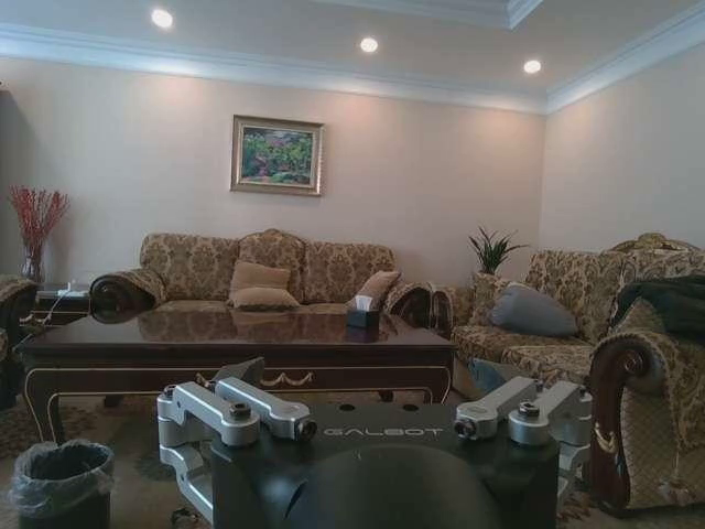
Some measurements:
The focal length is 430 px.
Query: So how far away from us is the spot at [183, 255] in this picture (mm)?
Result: ~3401 mm
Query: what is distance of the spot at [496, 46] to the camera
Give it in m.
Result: ~3.363 m
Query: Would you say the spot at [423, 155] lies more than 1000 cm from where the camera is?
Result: no
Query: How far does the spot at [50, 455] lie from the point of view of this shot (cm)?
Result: ~126.5 cm
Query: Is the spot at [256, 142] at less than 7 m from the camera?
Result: yes
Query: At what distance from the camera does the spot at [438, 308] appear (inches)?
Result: ~119.3 in
